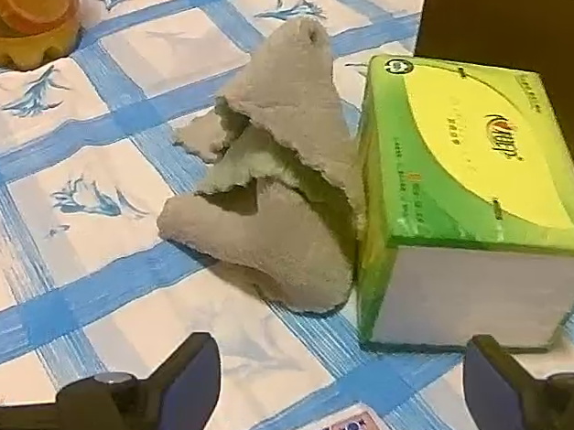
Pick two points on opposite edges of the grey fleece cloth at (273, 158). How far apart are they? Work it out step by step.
Actual size ≈ 12.4 cm
Edges: (251, 269), (302, 19)
Apparent size = √((302 - 251)² + (269 - 19)²) = 255 px
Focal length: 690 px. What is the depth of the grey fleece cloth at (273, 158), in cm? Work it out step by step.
Distance from the camera = focal length × actual size / apparent size = 690 × 12.4 / 255 = 33.6 cm
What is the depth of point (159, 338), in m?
0.306
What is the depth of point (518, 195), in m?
0.289
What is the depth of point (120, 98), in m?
0.434
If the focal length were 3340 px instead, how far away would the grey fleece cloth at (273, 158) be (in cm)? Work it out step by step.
Distance from the camera = focal length × actual size / apparent size = 3340 × 12.4 / 255 = 162.4 cm
